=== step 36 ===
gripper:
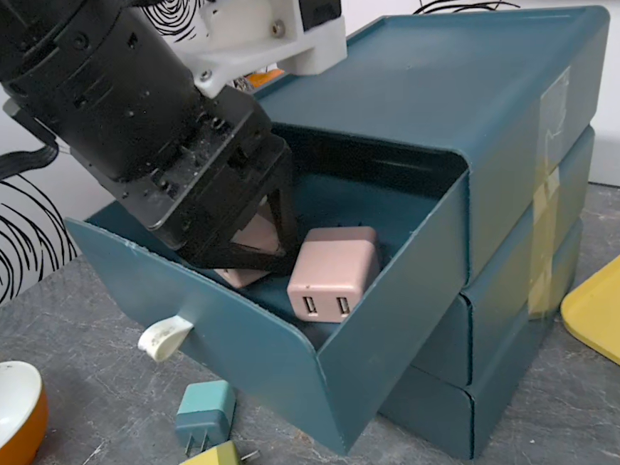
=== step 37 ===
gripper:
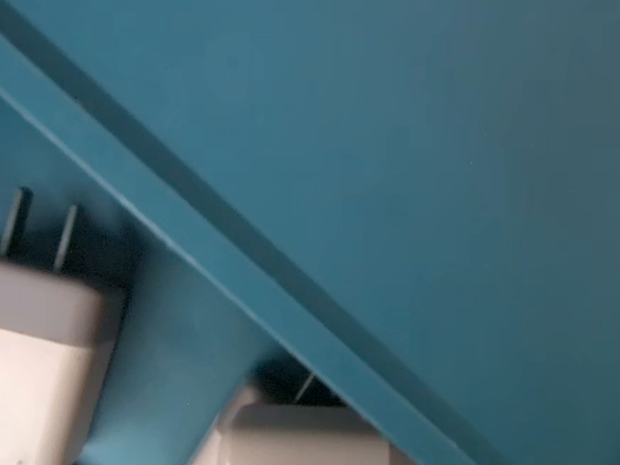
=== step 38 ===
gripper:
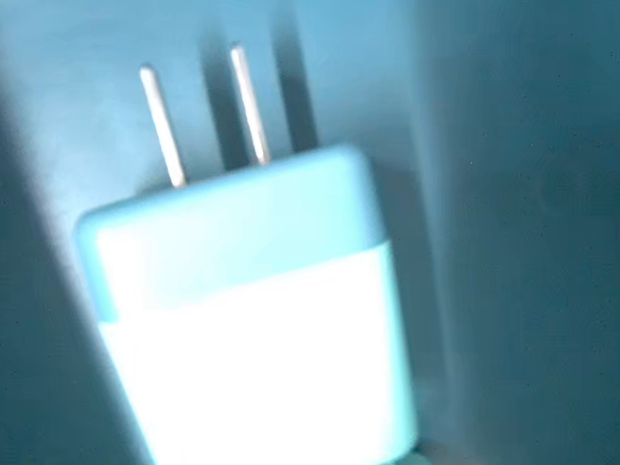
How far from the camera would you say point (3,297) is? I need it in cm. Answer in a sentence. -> In this image, the depth of point (3,297) is roughly 8.7 centimeters.
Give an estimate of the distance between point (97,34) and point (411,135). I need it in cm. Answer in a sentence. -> The distance separating point (97,34) and point (411,135) is roughly 5.8 centimeters.
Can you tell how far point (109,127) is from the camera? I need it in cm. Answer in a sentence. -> The estimated depth of point (109,127) from the camera is 8.7 centimeters.
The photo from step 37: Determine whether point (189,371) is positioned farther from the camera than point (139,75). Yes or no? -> Yes.
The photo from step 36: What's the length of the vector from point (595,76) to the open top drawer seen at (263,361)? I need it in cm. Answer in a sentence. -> In the real scene, point (595,76) and the open top drawer seen at (263,361) are separated by 29.3 centimeters, point to point.
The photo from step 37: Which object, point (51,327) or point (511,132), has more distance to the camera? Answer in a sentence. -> Seen from the camera, of point (51,327) and point (511,132) the further one is point (51,327).
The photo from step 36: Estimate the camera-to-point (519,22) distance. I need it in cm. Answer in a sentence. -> The distance from the camera to point (519,22) is 33.7 centimeters.
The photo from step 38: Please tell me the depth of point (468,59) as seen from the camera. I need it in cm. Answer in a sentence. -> Point (468,59) appears at a camera distance of 9.3 centimeters.
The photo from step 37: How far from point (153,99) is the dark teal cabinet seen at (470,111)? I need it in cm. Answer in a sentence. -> As the crow flies, the dark teal cabinet seen at (470,111) to point (153,99) is 5.2 centimeters.
